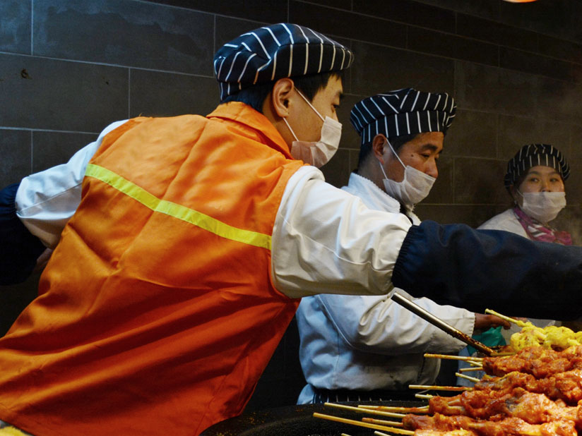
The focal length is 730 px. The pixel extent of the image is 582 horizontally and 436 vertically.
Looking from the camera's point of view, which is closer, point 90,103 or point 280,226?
point 280,226

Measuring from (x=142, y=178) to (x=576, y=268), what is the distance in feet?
3.68

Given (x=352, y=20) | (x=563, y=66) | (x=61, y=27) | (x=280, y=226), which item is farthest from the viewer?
(x=563, y=66)

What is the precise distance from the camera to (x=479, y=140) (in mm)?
5537

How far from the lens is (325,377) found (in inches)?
135

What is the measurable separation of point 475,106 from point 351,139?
131cm

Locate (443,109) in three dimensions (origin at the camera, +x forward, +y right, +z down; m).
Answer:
(4.21, 0.90, -0.64)

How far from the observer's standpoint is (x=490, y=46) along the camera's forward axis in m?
5.59

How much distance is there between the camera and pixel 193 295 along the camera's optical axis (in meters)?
1.91

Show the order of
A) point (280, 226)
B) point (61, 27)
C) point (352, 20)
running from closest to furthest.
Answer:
point (280, 226)
point (61, 27)
point (352, 20)

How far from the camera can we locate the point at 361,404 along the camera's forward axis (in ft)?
6.96

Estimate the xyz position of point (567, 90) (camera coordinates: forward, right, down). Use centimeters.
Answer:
(622, 246, -114)

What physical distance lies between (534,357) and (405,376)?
4.50ft

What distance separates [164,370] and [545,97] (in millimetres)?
4977

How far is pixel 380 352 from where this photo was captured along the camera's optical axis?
328 cm

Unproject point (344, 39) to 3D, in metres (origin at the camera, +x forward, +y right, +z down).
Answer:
(4.69, 0.35, -1.15)

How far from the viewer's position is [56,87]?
3.82 metres

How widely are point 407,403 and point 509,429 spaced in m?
0.51

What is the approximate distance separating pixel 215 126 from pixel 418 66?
11.1ft

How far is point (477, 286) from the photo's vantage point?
1.70 metres

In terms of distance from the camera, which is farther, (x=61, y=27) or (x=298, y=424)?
(x=61, y=27)

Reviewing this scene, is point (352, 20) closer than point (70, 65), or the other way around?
point (70, 65)

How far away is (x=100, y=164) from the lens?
2.08m
